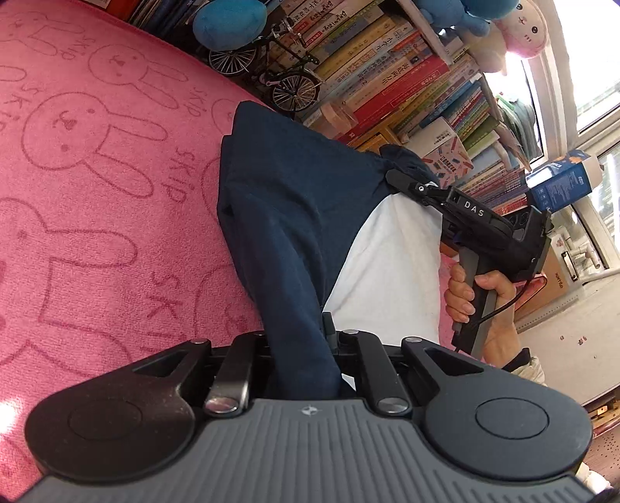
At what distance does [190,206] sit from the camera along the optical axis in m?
0.169

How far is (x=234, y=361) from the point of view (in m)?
0.078

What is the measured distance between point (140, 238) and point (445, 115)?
53.7 cm

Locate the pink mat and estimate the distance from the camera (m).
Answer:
(97, 231), 0.114 m

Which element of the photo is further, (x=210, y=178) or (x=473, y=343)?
(x=473, y=343)

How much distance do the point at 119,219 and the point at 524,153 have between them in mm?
809

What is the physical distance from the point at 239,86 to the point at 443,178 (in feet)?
1.305

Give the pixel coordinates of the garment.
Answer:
(294, 201)

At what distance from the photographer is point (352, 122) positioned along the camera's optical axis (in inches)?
15.55

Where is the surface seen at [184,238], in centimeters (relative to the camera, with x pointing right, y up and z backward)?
(-7.1, 0.7, -15.6)

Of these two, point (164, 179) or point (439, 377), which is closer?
point (439, 377)

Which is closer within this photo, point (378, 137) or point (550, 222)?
point (550, 222)

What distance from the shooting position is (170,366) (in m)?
0.076

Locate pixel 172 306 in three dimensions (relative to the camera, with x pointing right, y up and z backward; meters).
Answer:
(-0.068, -0.028, -0.131)

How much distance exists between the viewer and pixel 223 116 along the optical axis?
24.6cm

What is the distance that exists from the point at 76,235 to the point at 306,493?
137 mm

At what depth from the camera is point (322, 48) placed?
320 mm

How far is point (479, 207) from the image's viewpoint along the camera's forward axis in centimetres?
23.7

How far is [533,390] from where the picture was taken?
1.98 inches
